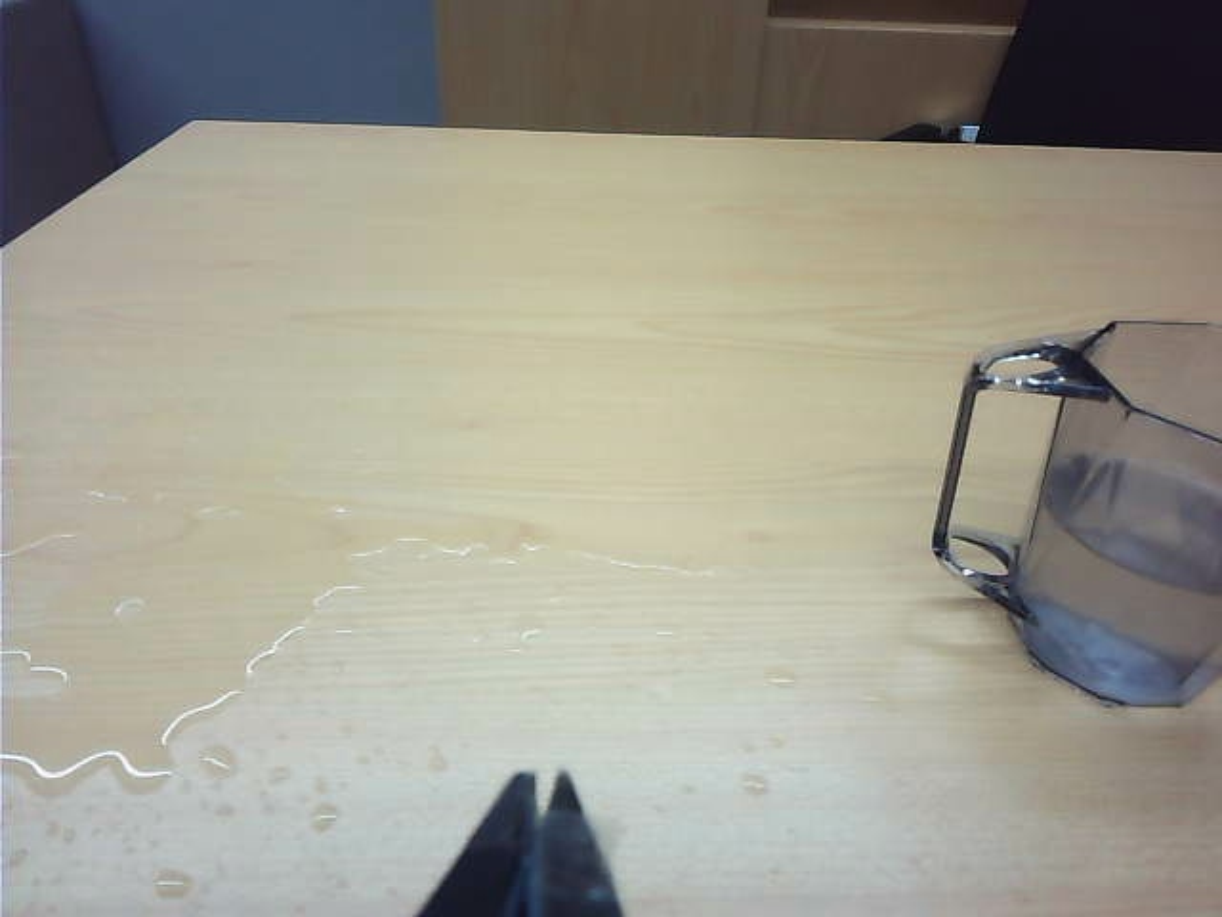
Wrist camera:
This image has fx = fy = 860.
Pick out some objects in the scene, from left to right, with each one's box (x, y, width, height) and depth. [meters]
black chair: [0, 0, 116, 245]; 1.643 m
water puddle: [2, 489, 712, 304]; 0.292 m
wooden cabinet: [435, 0, 587, 138]; 1.377 m
black chair: [886, 0, 336, 151]; 1.261 m
clear glass mug: [932, 321, 290, 384]; 0.257 m

